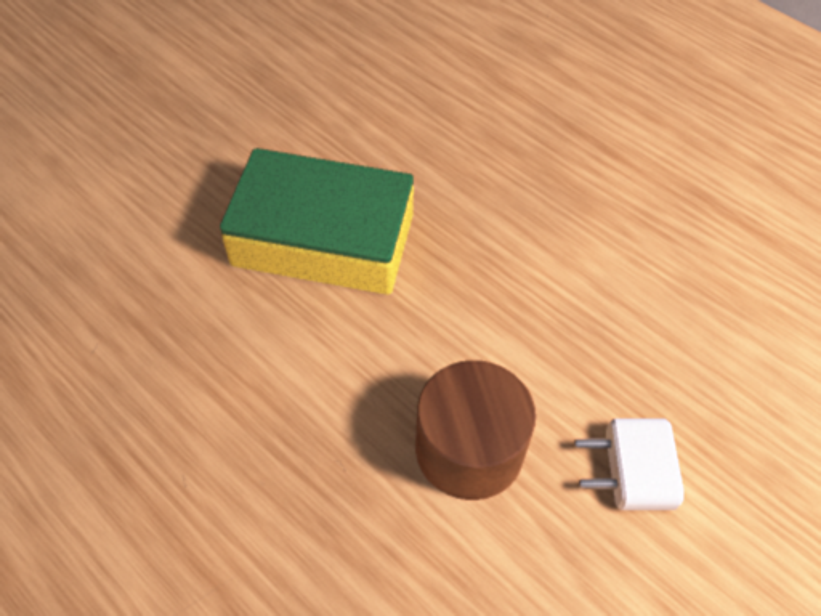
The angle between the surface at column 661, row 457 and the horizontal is 0 degrees.
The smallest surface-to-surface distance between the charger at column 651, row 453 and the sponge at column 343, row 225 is 11.8 cm.
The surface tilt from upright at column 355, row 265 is 1 degree.
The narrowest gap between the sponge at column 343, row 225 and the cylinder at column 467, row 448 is 6.7 cm.
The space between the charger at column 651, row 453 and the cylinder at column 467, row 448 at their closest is 2.2 cm.
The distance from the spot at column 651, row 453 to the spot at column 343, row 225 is 17.8 cm.
